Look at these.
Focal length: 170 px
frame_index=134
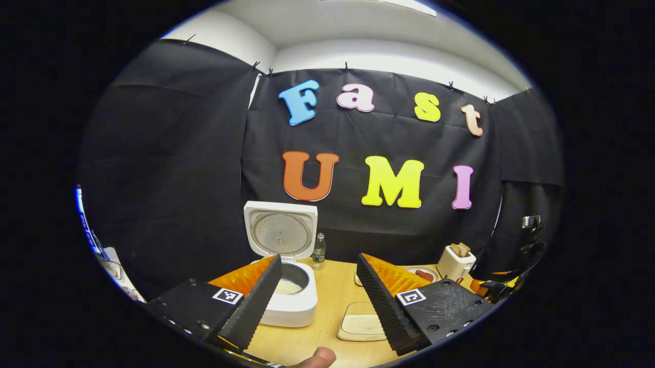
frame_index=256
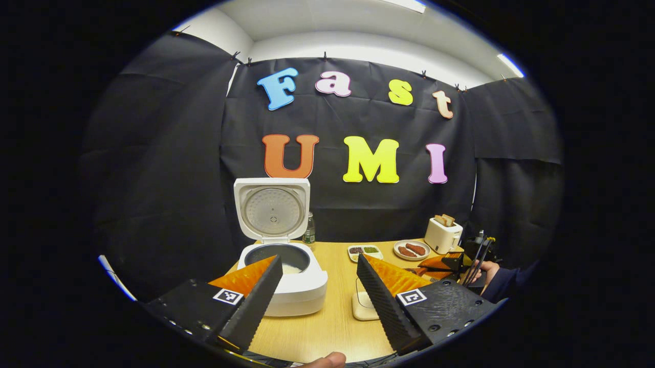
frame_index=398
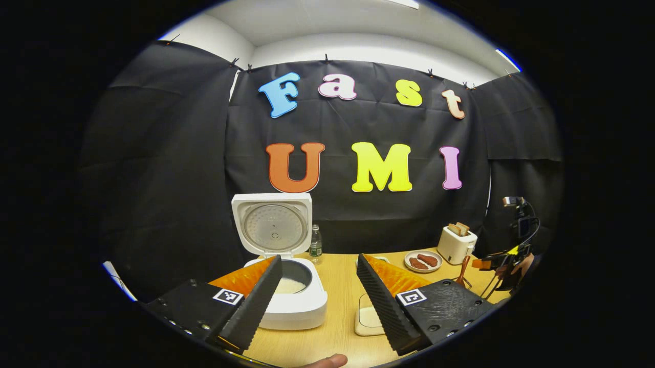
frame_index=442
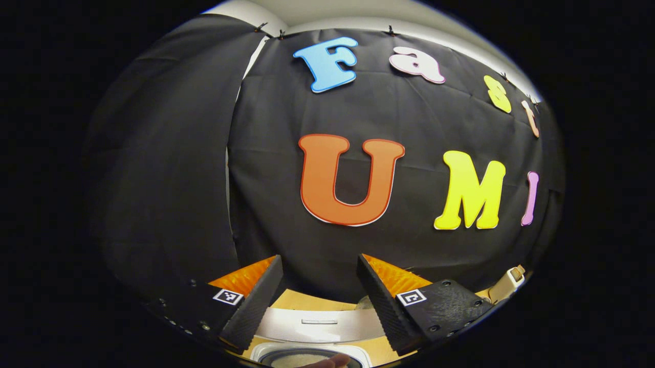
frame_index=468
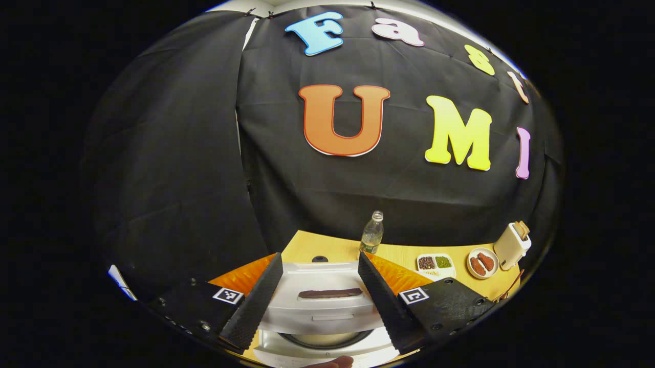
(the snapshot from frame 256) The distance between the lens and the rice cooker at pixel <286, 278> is 28.6 centimeters.
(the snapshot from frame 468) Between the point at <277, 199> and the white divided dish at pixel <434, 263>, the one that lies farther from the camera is the point at <277, 199>.
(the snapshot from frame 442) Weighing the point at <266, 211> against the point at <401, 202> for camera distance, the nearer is the point at <401, 202>.
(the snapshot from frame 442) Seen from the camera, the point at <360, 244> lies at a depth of 43.3 centimeters.
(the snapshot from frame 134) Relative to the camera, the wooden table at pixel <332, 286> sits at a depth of 53.1 centimeters.
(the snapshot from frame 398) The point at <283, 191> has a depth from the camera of 79.1 centimeters.
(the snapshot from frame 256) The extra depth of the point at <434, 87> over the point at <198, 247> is 19.3 centimeters.
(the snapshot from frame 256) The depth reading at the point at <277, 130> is 79.1 centimeters.
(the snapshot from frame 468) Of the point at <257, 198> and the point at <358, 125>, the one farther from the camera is the point at <257, 198>.
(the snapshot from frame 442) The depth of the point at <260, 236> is 48.9 centimeters.
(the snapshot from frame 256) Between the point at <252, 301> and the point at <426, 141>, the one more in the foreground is the point at <252, 301>.
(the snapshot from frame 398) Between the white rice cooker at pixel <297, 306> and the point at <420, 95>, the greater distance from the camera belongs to the point at <420, 95>.
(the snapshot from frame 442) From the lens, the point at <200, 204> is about 38.2 centimeters away.
